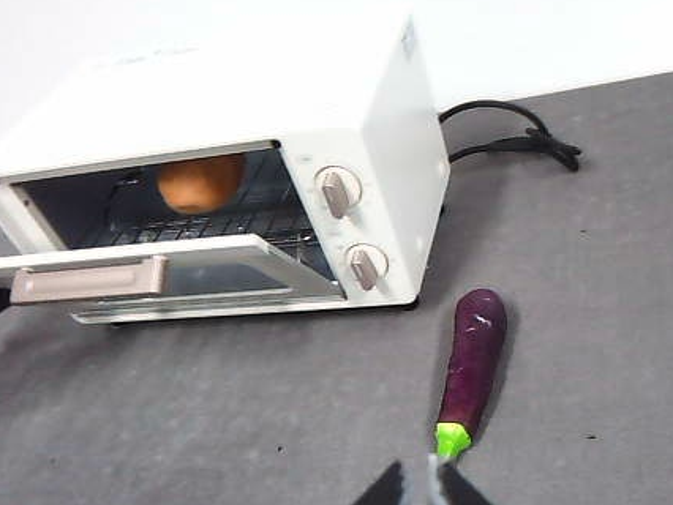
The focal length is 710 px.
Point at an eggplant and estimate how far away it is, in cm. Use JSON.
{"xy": [482, 322], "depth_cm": 56.8}
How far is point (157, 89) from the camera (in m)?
0.64
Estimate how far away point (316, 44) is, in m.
0.62
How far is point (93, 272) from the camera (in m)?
0.54
